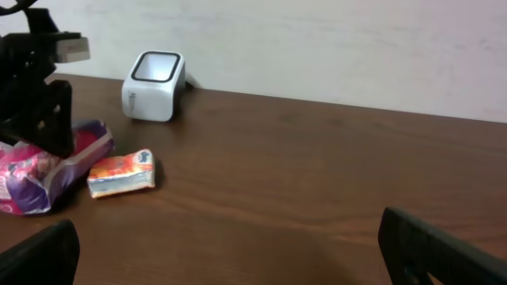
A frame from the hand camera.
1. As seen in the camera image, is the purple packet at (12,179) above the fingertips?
Yes.
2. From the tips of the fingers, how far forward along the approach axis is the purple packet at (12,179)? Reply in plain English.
Only counting the approach direction, the purple packet at (12,179) is forward of the fingertip plane by 167 mm.
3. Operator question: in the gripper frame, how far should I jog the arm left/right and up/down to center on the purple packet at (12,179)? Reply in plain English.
The alignment correction needed for the purple packet at (12,179) in the gripper's frame is 202 mm to the left and 89 mm down.
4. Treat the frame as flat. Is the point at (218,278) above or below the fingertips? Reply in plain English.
The point at (218,278) appears below the fingertips in the frame.
